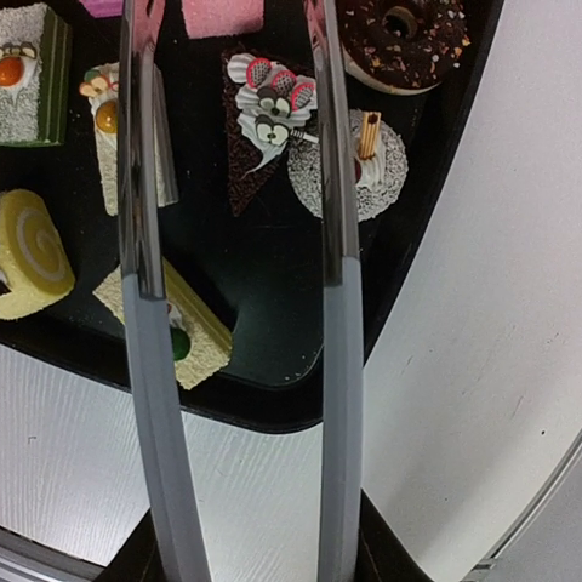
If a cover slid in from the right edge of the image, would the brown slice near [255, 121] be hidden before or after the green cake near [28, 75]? before
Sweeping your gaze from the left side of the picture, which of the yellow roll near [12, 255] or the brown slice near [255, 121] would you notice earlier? the yellow roll
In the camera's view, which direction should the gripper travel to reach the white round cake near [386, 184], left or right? right
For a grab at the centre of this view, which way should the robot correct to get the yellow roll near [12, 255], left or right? left
